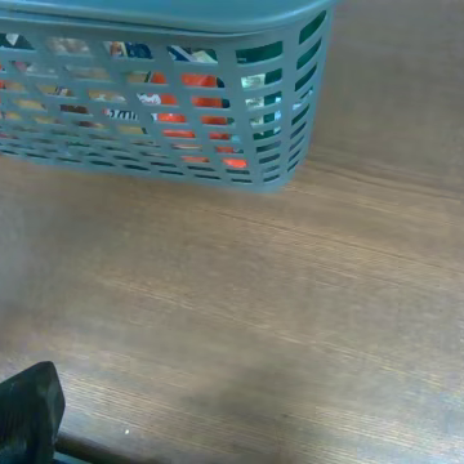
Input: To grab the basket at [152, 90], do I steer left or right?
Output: left
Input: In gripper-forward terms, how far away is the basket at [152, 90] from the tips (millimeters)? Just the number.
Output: 202
